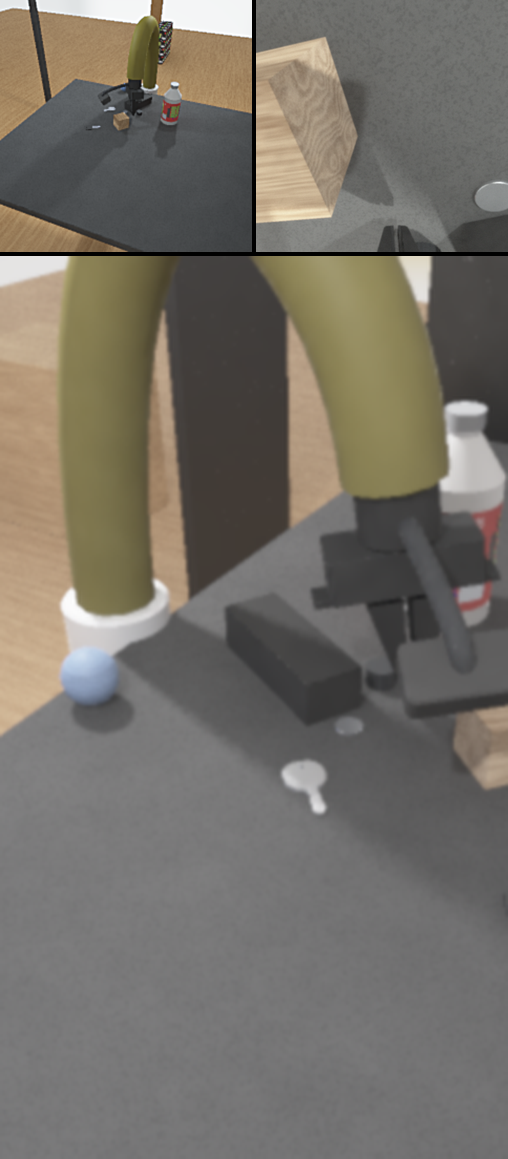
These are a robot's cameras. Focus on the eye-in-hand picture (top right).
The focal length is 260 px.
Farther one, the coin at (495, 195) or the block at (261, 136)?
The coin.
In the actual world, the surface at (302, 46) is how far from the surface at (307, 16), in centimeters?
1.4 cm.
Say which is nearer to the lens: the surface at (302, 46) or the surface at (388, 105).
The surface at (302, 46).
